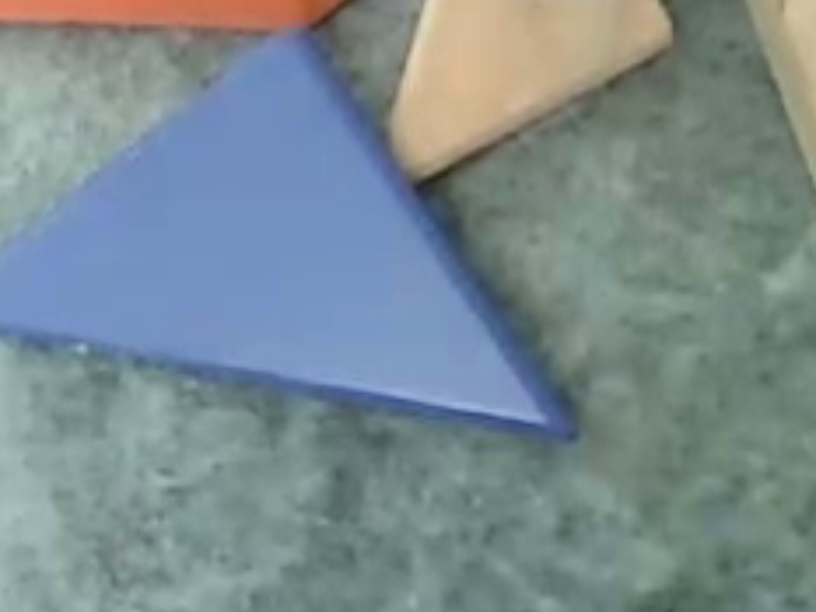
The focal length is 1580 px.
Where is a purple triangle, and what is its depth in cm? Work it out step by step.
Location: (250, 257)
Endpoints: (248, 382), (309, 38)
Span in the image = sqrt((309 - 248)^2 + (382 - 38)^2) = 349 px
Physical span: about 3.4 cm
Distance from the camera = focal length * physical span / span in the image = 1580 * 3.4 / 349 = 15.4 cm
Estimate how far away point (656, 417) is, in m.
0.155
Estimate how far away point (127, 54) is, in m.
0.174
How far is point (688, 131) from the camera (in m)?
0.162
